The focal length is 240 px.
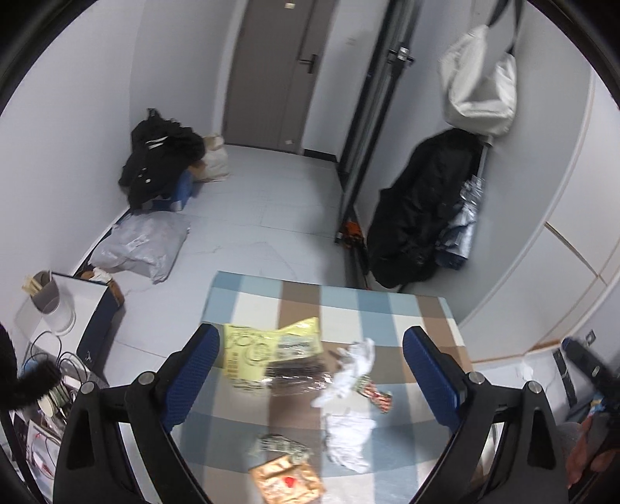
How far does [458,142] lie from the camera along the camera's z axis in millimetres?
409

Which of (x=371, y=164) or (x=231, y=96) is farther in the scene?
(x=231, y=96)

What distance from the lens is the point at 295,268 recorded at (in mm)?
1009

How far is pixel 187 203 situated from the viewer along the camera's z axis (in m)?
1.186

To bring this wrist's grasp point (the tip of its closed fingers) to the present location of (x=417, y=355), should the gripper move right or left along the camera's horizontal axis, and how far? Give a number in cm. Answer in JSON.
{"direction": "right", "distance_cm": 4.8}

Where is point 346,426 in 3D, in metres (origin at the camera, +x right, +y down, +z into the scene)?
(0.044, 0.189, 0.231)

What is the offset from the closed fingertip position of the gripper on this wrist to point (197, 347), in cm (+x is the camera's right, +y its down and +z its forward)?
(-4.6, -0.1, -4.4)

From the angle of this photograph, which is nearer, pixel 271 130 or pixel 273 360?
pixel 273 360

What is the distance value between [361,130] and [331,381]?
1821 millimetres

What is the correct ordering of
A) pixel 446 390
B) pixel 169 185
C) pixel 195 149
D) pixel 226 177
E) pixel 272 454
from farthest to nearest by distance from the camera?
pixel 226 177 → pixel 195 149 → pixel 169 185 → pixel 272 454 → pixel 446 390

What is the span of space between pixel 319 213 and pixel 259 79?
1.520m

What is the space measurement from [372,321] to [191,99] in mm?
1828

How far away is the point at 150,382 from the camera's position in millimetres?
62

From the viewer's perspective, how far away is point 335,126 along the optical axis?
2028 mm

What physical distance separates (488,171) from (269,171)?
158.9cm

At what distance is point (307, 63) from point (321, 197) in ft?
4.487

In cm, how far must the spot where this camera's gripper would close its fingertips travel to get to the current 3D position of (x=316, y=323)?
18.2

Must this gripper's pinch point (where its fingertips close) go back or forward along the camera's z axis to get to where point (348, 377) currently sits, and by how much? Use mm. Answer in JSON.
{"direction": "forward", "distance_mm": 128}

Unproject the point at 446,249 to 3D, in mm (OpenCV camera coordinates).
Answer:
(303, -34, 461)

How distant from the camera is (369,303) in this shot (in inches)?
14.96

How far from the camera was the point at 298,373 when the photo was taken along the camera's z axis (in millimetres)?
258

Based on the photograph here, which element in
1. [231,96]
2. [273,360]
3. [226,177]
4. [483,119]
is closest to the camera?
[273,360]

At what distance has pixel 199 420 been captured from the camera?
19.6cm

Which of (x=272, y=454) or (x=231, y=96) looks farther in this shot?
(x=231, y=96)

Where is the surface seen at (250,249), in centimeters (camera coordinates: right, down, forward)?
(-25.6, -6.5, 103.3)

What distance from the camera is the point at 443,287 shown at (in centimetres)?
54.3

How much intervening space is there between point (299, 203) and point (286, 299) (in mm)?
1171
